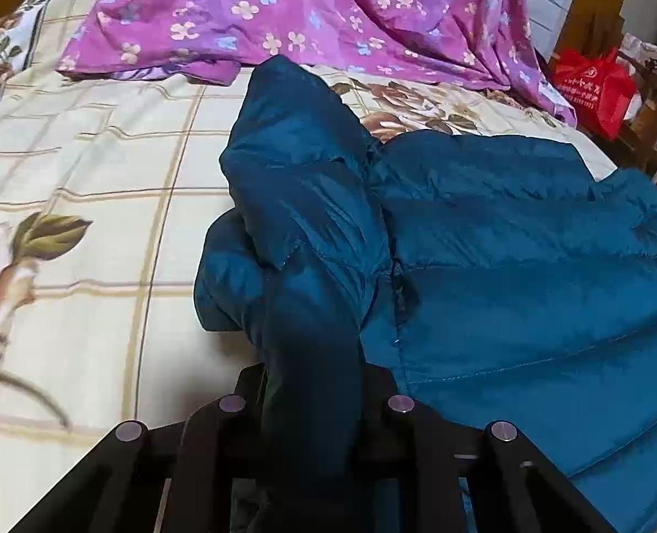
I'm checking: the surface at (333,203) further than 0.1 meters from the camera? Yes.
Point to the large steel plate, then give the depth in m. Can't see any large steel plate.
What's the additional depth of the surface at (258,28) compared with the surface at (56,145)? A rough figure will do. 0.18 meters.
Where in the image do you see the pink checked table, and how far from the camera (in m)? Pink checked table not visible.
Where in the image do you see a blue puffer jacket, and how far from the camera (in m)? (511,253), 0.18 meters
